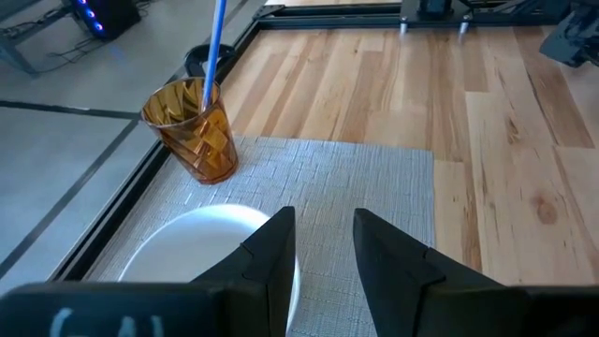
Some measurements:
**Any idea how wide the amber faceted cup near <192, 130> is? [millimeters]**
81

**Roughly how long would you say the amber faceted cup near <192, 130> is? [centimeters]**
13.4

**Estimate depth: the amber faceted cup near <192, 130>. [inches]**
12.9

